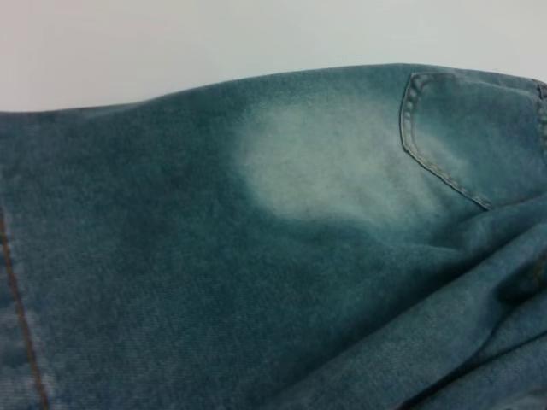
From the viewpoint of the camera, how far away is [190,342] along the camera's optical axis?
19.7 cm

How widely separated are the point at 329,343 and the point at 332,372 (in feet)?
0.088

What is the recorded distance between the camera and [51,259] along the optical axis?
0.197 meters

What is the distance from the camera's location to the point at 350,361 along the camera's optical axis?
194mm

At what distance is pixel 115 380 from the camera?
0.590ft

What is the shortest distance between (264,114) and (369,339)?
13.2 centimetres

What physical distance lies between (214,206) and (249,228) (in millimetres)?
19

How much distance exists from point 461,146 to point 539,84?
0.124 m

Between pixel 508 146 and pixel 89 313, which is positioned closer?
pixel 89 313

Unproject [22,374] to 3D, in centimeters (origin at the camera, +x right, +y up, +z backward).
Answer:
(-8.0, -5.5, -17.2)

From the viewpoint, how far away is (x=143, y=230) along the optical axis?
216 mm

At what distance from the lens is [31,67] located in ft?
0.822

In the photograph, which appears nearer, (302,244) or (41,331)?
(41,331)

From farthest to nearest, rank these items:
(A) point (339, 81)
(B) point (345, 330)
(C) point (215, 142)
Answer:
1. (A) point (339, 81)
2. (C) point (215, 142)
3. (B) point (345, 330)

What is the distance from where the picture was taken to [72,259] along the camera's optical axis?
0.653ft

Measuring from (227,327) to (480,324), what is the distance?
11.2cm

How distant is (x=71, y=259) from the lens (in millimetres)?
199

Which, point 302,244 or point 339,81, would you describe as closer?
point 302,244

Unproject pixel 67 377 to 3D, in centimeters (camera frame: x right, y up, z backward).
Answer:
(-6.7, -5.7, -17.6)

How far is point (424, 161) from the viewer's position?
30.6 centimetres

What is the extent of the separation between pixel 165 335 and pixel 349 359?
0.227 ft

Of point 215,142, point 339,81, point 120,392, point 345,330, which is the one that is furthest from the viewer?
point 339,81

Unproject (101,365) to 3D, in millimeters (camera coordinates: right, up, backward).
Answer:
(-57, -54, -181)
